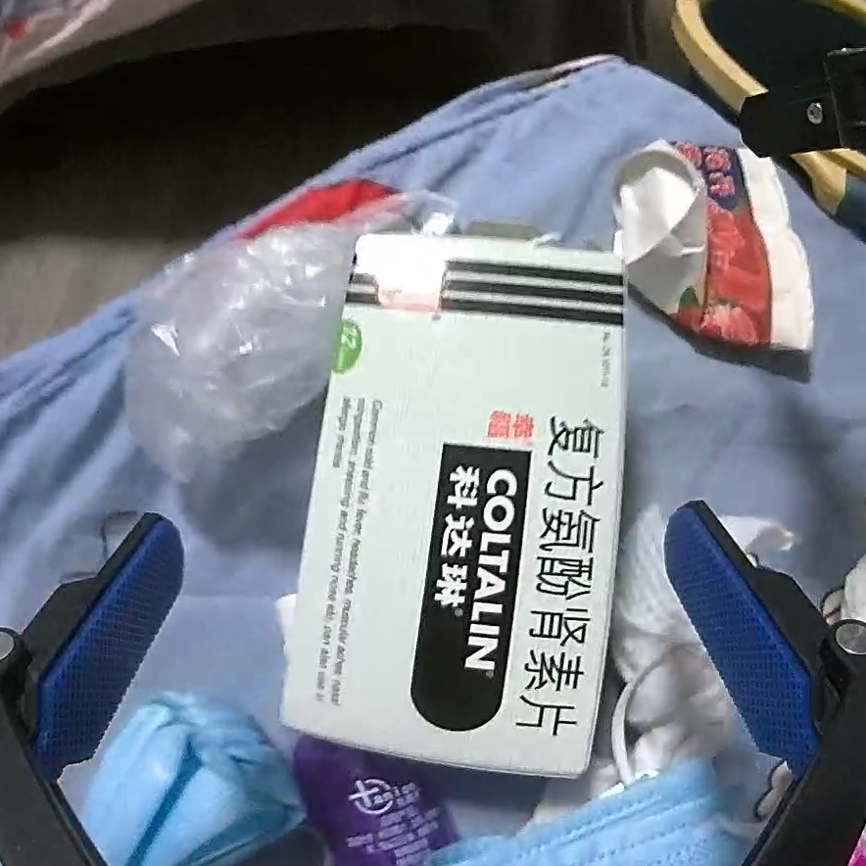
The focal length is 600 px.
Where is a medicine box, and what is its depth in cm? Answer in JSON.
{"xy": [461, 485], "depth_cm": 13.1}
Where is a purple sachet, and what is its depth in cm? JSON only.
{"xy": [373, 828], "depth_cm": 11.2}
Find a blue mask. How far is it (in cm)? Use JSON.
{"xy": [192, 789], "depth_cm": 11.7}
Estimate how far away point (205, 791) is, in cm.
11.6
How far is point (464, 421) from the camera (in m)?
0.14
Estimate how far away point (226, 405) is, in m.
0.16
